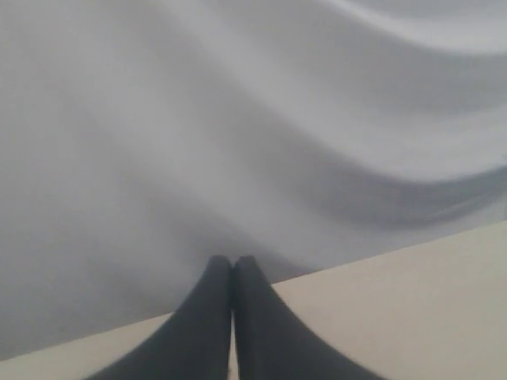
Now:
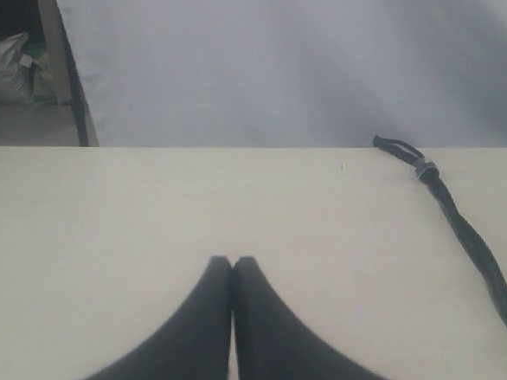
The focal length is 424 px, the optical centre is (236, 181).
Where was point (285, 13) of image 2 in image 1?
[127, 170]
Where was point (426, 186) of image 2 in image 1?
hidden
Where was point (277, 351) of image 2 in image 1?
on the gripper
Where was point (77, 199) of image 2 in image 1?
out of view
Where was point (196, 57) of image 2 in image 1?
[40, 228]
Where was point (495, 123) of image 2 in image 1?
[337, 223]
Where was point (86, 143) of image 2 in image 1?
out of view
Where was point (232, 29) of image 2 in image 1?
[75, 194]
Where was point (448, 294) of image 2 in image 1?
out of view
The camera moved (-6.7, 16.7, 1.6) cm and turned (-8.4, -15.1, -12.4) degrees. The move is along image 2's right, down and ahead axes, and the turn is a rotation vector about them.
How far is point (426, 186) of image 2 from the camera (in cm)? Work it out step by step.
In image 1: hidden, so can't triangulate
Estimated depth ≈ 60.1 cm
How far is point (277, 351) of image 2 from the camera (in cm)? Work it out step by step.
In image 1: it moves with the camera, so can't triangulate
Estimated depth ≈ 6.9 cm
